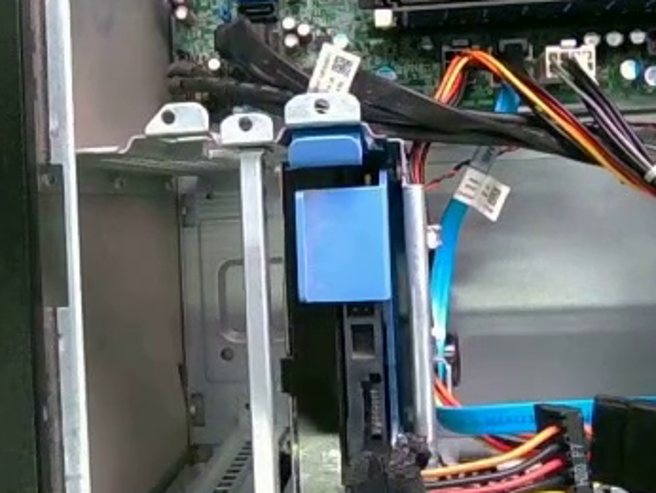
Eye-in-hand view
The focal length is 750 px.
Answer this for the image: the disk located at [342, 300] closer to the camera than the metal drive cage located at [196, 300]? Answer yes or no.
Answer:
Yes.
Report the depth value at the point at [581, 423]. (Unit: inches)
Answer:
7.1 inches.
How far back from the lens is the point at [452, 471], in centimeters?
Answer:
17.4 centimeters.
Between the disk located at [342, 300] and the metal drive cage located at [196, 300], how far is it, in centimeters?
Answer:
17.3 centimeters.
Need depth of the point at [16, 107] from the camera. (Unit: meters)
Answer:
0.161 meters.
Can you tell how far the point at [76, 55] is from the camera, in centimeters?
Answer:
22.6 centimeters.
